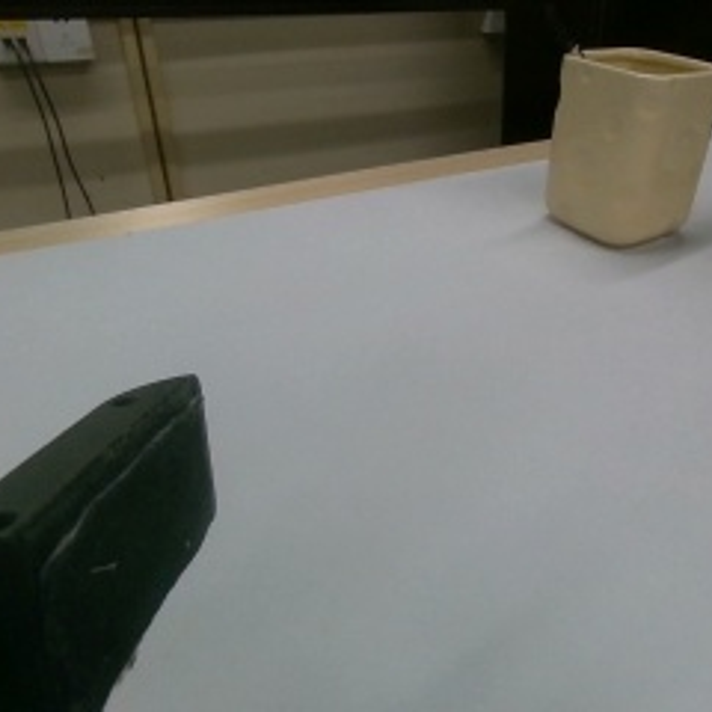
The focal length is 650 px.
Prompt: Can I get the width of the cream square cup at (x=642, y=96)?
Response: 9.6cm

